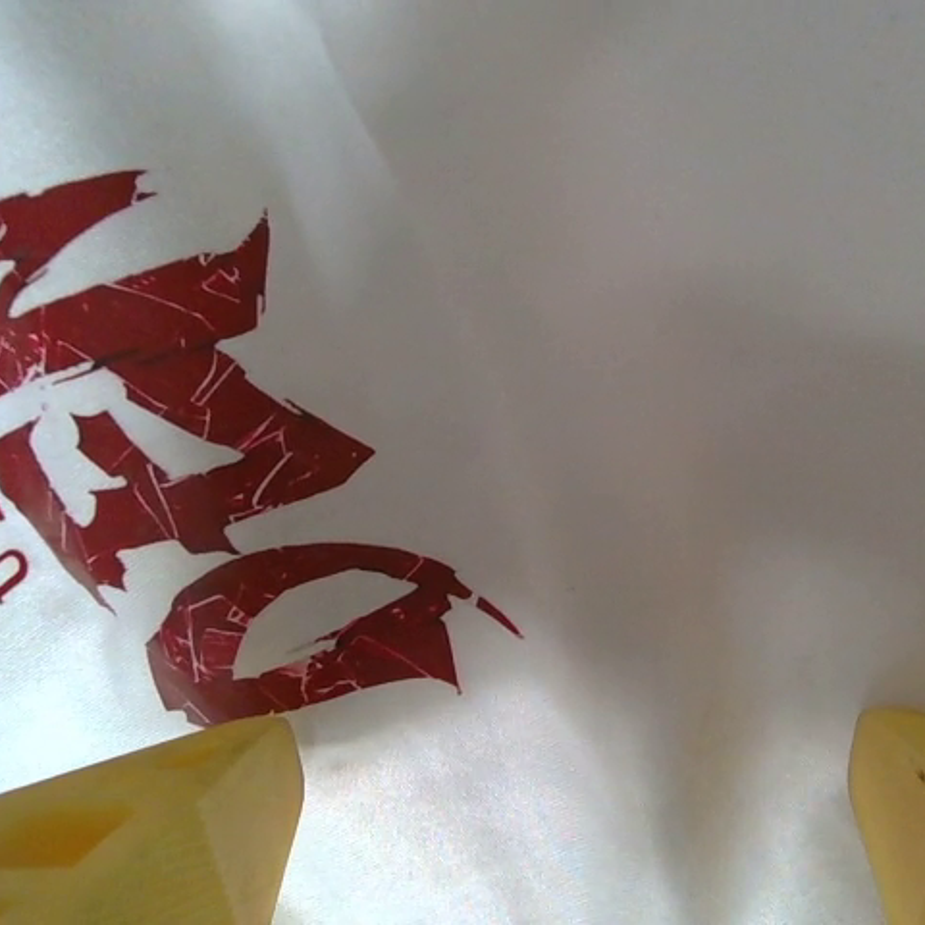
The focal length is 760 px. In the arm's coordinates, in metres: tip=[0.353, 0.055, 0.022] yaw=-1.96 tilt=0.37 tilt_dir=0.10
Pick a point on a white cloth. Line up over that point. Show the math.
White cloth: pixel (742, 328)
Where the gripper would land: (585, 720)
Error right in the image ≈ 0.020 m
Error up in the image ≈ 0.051 m
Image right, in the arm's axes = (cos(yaw), sin(yaw)) = (cos(-1.96), sin(-1.96)) = (-0.379, -0.925)
Image up, in the arm's axes = (-sin(yaw), cos(yaw)) = (0.925, -0.379)
Move = error right × image right + error up × image up = 0.020 × (-0.379, -0.925) + 0.051 × (0.925, -0.379) = (0.040, -0.038) m
Target = tip + move = (0.353, 0.055) + (0.040, -0.038) = (0.393, 0.017) m
Distance to move = √(0.040² + (-0.038)²) = 0.055 m
Lined up before the move (within 0.02 m)? 0.055 ≥ 0.02, so no
